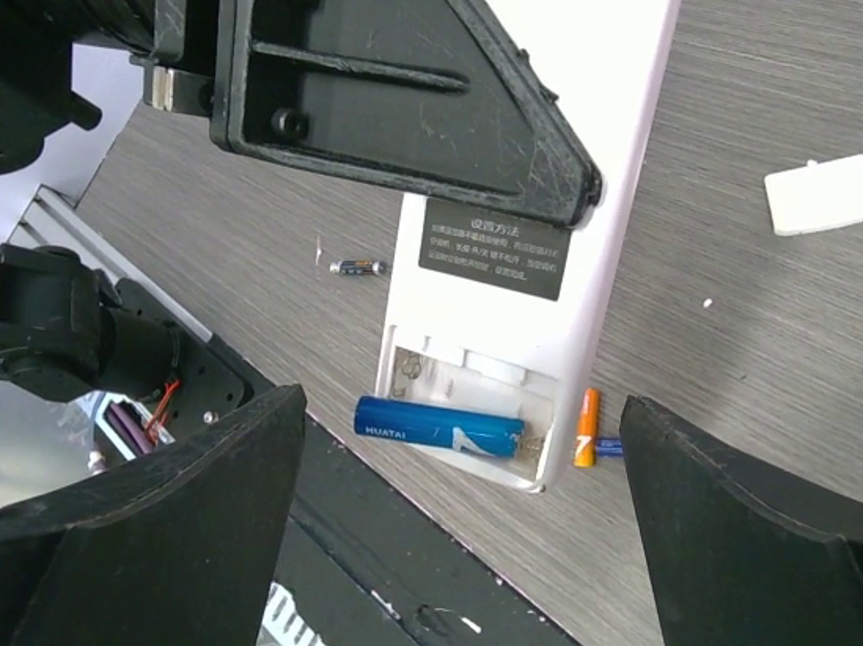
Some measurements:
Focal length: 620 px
- Euclidean distance, fingertips → the blue battery seen at (478, 434)? Report lengths in cm.
- 0.9 cm
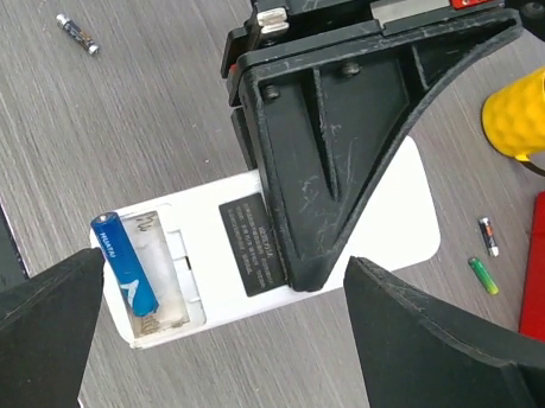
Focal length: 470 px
- Euclidean distance, fingertips → the blue battery seen at (108, 229)? Report lengths in cm.
- 4.4 cm
